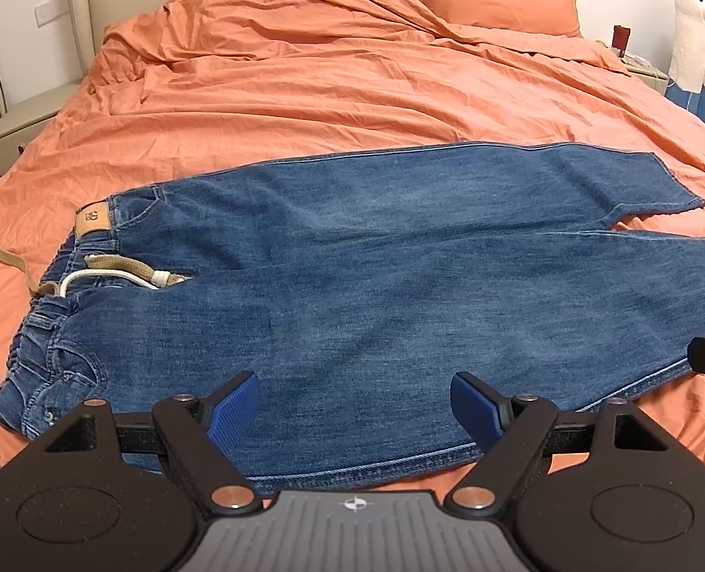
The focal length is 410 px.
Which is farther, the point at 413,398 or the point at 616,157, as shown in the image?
the point at 616,157

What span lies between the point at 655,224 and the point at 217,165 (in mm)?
598

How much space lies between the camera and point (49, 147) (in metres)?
0.590

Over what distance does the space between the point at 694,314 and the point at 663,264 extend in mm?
76

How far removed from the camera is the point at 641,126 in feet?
2.028

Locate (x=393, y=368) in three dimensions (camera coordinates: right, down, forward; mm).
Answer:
(31, 62, 302)

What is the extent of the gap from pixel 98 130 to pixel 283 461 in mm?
638

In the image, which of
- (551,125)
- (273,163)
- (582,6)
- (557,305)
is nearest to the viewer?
(557,305)

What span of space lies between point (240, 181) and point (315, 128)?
15.3 cm

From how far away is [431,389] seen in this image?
292 mm

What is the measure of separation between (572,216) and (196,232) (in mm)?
431

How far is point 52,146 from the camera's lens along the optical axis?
593 mm

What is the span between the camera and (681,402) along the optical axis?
26.5 centimetres

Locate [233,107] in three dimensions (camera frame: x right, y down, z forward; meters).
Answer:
(-0.195, -0.292, 0.605)

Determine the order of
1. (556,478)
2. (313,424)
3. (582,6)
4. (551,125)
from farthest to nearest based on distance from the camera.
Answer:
(582,6), (551,125), (313,424), (556,478)

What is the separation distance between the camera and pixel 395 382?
0.967 feet

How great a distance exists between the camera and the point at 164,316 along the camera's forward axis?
11.77 inches

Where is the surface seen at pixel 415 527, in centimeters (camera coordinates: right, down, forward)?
(1.0, 3.7, 5.4)

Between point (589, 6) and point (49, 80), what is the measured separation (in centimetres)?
225.8

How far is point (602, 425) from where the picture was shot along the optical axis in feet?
0.251

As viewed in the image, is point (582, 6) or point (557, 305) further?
point (582, 6)

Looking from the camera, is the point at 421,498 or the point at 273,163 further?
the point at 273,163

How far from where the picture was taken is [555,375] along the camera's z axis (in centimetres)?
28.6
